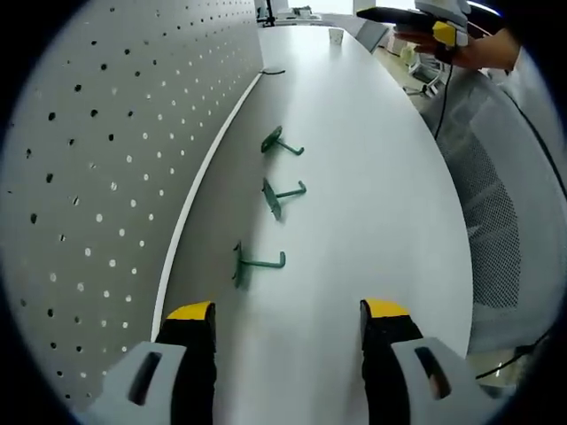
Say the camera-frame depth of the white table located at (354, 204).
Around 18.6 centimetres.
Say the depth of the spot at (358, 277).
Around 15.3 centimetres.
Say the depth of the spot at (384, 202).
Around 18.5 centimetres.
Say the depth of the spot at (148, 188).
Around 13.1 centimetres.
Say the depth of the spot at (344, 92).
Around 29.5 centimetres.
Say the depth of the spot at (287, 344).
Around 13.2 centimetres.
